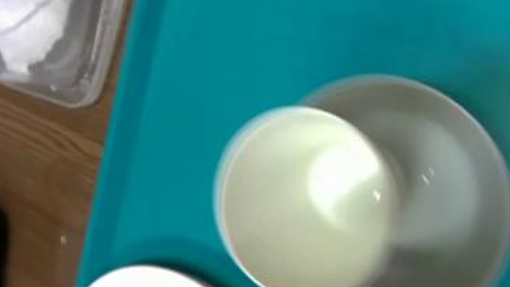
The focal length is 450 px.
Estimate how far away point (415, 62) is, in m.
0.243
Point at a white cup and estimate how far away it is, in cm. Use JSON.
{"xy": [306, 186], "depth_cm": 17.6}
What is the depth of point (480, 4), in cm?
22.9
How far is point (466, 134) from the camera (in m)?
0.227
